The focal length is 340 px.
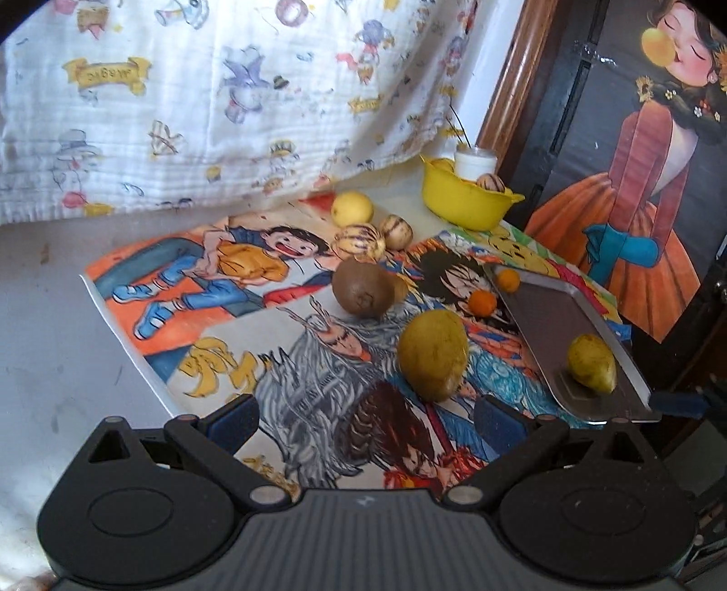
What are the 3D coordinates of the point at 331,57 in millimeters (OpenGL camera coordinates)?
(-37, 271, -279)

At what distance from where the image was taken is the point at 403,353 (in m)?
0.245

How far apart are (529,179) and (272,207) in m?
0.783

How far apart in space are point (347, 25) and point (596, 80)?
0.824 metres

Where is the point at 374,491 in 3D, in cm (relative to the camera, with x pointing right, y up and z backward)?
(0.2, -3.5, -6.0)

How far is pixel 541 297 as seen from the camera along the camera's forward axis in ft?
1.538

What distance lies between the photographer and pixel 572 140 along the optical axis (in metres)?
0.727

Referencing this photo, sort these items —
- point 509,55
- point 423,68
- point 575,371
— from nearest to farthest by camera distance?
point 575,371
point 423,68
point 509,55

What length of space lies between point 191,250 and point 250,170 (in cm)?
9.9

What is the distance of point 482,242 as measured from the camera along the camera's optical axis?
0.609 m

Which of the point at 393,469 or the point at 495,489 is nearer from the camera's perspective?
the point at 495,489

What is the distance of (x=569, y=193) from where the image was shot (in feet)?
2.621

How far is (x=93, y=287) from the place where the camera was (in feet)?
0.719

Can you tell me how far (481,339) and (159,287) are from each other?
1.023ft

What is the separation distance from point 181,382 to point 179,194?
0.607ft

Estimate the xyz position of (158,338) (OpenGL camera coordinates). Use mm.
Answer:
(-145, -17, -203)

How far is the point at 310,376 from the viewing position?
0.224 metres

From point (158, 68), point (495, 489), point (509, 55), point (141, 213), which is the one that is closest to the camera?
point (495, 489)

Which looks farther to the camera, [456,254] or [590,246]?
[590,246]

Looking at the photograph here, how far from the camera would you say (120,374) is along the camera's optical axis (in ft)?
0.605

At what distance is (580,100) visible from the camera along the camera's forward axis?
25.99 inches

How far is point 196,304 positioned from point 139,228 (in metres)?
0.124

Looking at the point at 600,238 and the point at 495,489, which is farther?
the point at 600,238
